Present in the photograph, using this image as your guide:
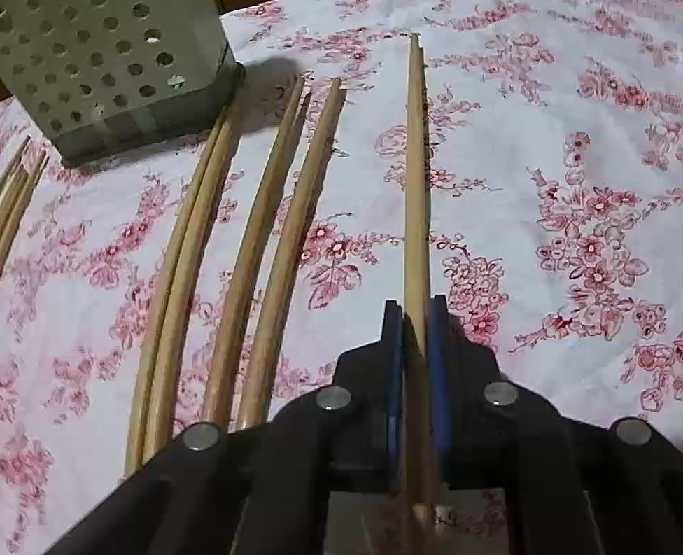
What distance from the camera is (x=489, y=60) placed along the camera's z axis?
0.645ft

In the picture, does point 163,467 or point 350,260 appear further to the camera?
point 350,260

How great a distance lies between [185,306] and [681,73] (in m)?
0.276

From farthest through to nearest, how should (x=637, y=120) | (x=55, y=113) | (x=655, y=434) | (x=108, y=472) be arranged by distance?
1. (x=55, y=113)
2. (x=637, y=120)
3. (x=108, y=472)
4. (x=655, y=434)

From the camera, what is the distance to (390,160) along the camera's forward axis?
0.566ft

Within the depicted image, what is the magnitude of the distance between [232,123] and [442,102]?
0.104 m

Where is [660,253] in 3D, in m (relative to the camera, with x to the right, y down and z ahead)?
(0.112, -0.004, 0.122)

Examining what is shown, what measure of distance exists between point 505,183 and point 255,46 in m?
0.191

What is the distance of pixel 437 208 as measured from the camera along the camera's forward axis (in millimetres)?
154

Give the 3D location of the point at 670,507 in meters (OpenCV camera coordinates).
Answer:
(0.047, 0.039, 0.044)

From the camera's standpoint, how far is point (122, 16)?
0.151m

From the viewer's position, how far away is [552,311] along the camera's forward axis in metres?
0.124

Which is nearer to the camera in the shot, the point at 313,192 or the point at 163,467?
the point at 163,467

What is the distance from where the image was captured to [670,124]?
0.149 m

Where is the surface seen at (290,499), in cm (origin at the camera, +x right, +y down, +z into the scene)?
(-0.9, 3.4, 5.9)

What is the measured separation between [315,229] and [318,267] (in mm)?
17

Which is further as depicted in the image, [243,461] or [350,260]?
[350,260]

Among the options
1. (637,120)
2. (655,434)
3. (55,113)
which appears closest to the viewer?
(655,434)

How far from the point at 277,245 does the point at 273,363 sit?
45 millimetres

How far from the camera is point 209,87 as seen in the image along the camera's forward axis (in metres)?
0.196

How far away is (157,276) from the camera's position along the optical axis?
0.552ft

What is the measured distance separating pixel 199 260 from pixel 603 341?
148 mm

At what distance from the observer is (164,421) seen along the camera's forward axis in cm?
13.4
